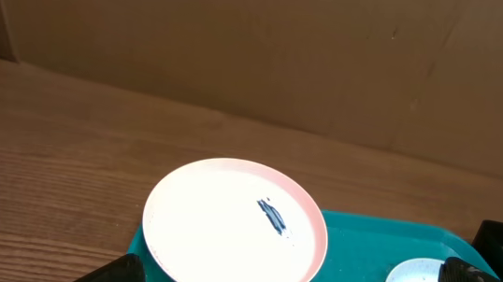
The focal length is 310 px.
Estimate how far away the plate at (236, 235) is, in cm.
30.7
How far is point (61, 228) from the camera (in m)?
0.276
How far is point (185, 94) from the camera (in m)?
0.593
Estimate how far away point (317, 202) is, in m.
0.426
